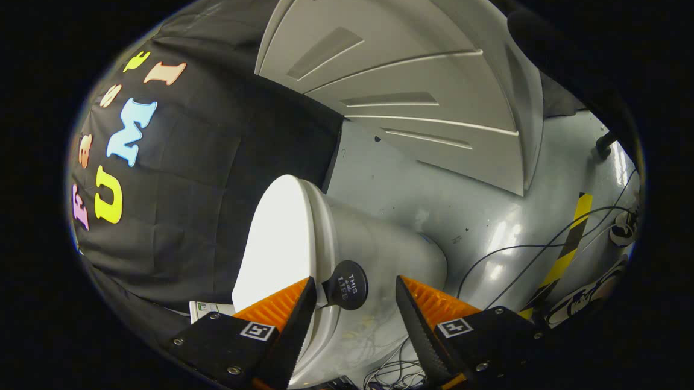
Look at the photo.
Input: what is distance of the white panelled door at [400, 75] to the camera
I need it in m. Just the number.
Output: 0.161
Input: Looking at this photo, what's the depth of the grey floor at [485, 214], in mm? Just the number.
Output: 361
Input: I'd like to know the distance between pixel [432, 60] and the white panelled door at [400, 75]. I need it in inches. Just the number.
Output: 2.1
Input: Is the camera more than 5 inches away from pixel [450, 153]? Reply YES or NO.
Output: YES
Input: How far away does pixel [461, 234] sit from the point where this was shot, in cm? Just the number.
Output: 39.7
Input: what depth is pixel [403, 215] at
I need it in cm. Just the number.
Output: 56.1
